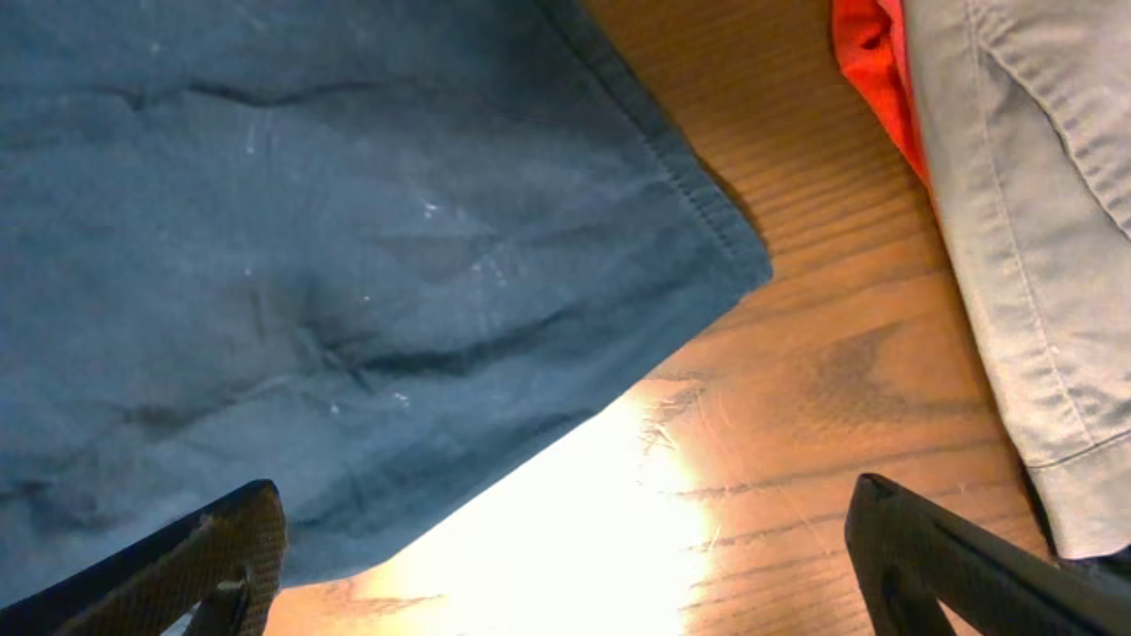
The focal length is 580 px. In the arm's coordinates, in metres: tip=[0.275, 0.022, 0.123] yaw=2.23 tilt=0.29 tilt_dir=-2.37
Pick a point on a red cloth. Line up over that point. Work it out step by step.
Red cloth: pixel (870, 45)
Going straight down, the gripper lands at: (573, 356)
Gap right in the picture ~ 0.102 m
Gap up in the picture ~ 0.114 m
Picture right, in the arm's axes = (cos(yaw), sin(yaw)) = (cos(2.23), sin(2.23)) = (-0.612, 0.790)
Picture up, in the arm's axes = (-sin(yaw), cos(yaw)) = (-0.790, -0.612)
Move = gap right * picture right + gap up * picture up = 0.102 * (-0.612, 0.790) + 0.114 * (-0.790, -0.612) = (-0.152, 0.011) m
Goal = tip + move = (0.275, 0.022) + (-0.152, 0.011) = (0.123, 0.033) m
Distance to move = sqrt((-0.152)**2 + 0.011**2) = 0.152 m
Lined up before the move (within 0.02 m)? 0.152 >= 0.02, so no
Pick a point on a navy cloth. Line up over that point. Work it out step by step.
Navy cloth: pixel (375, 235)
Going straight down, the gripper lands at: (573, 356)
Gap right in the picture ~ -0.077 m
Gap up in the picture ~ 0.047 m
Picture right, in the arm's axes = (cos(yaw), sin(yaw)) = (cos(2.23), sin(2.23)) = (-0.612, 0.790)
Picture up, in the arm's axes = (-sin(yaw), cos(yaw)) = (-0.790, -0.612)
Move = gap right * picture right + gap up * picture up = -0.077 * (-0.612, 0.790) + 0.047 * (-0.790, -0.612) = (0.010, -0.090) m
Goal = tip + move = (0.275, 0.022) + (0.010, -0.090) = (0.285, -0.068) m
Distance to move = sqrt(0.010**2 + (-0.090)**2) = 0.091 m
Lined up before the move (within 0.02 m)? 0.091 >= 0.02, so no
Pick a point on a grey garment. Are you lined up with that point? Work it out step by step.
Grey garment: pixel (1018, 60)
Going straight down, the gripper lands at: (573, 356)
Gap right in the picture ~ 0.144 m
Gap up in the picture ~ 0.105 m
Picture right, in the arm's axes = (cos(yaw), sin(yaw)) = (cos(2.23), sin(2.23)) = (-0.612, 0.790)
Picture up, in the arm's axes = (-sin(yaw), cos(yaw)) = (-0.790, -0.612)
Move = gap right * picture right + gap up * picture up = 0.144 * (-0.612, 0.790) + 0.105 * (-0.790, -0.612) = (-0.171, 0.050) m
Goal = tip + move = (0.275, 0.022) + (-0.171, 0.050) = (0.104, 0.072) m
Distance to move = sqrt((-0.171)**2 + 0.050**2) = 0.178 m
Lined up (within 0.02 m)? 0.178 >= 0.02, so no
